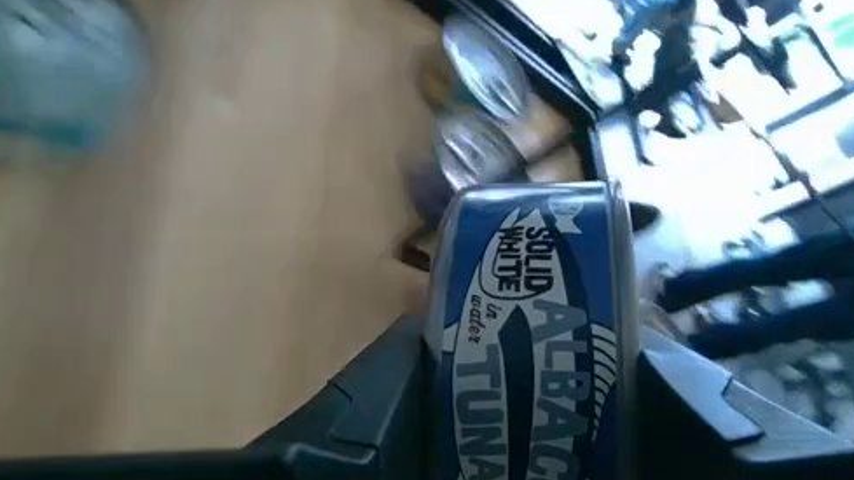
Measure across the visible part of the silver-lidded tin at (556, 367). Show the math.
Actual size ≈ 2.9 cm
Opposite edges: (433, 367), (634, 367)
Size in the image = 634 - 433 = 201 px
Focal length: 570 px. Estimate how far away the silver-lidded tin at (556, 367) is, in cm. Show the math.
Distance = focal length × actual size / size in the image = 570 × 2.9 / 201 = 8.2 cm
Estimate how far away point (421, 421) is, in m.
0.08
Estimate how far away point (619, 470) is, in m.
0.08
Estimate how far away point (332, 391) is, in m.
0.07
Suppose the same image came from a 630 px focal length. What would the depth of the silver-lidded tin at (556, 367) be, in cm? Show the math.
Distance = focal length × actual size / size in the image = 630 × 2.9 / 201 = 9.1 cm
